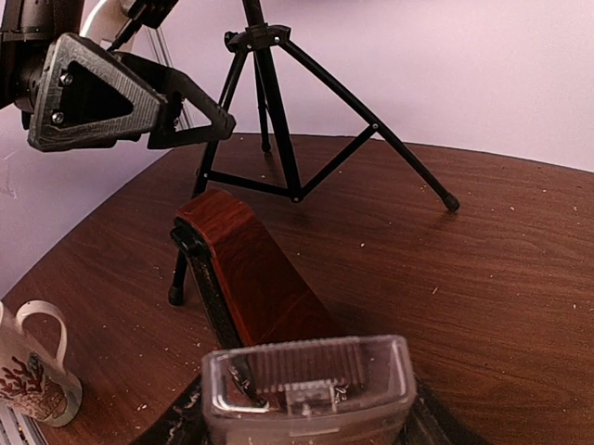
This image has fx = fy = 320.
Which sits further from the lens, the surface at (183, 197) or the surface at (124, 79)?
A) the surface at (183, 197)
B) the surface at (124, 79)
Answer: A) the surface at (183, 197)
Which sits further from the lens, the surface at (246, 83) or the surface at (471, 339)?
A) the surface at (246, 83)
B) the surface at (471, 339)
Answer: A) the surface at (246, 83)
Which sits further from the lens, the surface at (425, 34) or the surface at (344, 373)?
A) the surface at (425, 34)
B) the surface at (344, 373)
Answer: A) the surface at (425, 34)
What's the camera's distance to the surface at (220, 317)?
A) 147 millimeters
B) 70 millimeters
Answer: A) 147 millimeters
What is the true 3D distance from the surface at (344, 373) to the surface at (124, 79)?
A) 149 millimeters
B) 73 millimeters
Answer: A) 149 millimeters
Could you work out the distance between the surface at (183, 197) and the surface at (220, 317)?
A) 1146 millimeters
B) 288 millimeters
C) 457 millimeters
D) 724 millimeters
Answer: C) 457 millimeters
